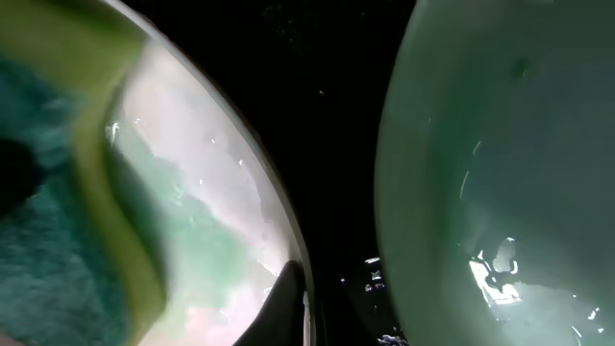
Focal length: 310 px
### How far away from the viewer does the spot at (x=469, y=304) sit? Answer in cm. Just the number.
9.1

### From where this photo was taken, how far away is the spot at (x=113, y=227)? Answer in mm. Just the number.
108

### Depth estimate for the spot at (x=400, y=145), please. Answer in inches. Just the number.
3.1

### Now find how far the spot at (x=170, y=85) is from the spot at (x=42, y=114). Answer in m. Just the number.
0.041

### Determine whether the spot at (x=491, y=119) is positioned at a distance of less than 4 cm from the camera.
no

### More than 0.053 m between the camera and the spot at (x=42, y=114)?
yes

